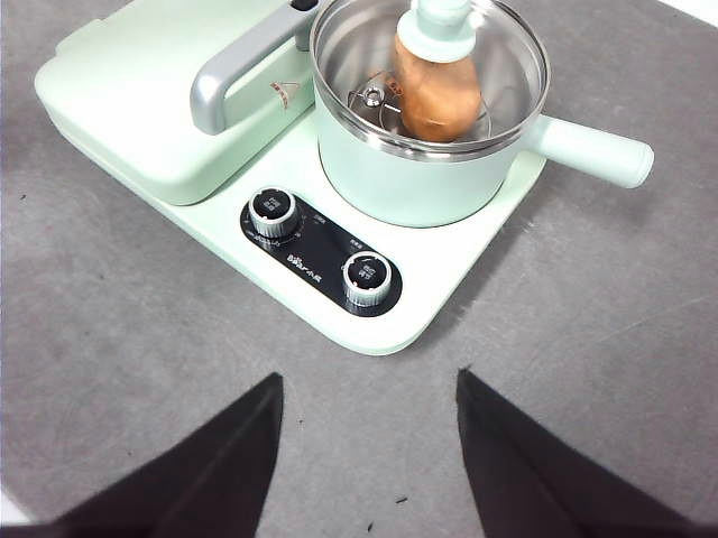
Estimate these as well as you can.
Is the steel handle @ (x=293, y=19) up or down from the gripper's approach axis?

Up

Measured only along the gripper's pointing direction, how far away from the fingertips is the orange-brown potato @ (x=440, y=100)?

About 248 mm

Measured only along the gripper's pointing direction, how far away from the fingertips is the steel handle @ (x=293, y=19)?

About 304 mm

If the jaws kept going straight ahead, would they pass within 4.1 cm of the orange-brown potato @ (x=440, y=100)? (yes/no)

No

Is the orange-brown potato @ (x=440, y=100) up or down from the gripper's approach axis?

Up

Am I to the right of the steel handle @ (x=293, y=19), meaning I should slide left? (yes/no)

Yes

